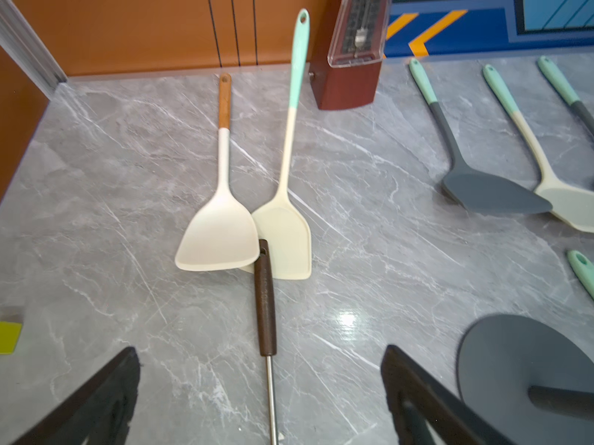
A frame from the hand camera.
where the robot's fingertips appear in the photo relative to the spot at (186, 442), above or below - above
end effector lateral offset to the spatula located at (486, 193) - right: 0.27 m
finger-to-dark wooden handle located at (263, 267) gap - 0.18 m
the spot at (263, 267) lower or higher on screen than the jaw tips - higher
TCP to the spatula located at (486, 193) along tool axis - 0.22 m
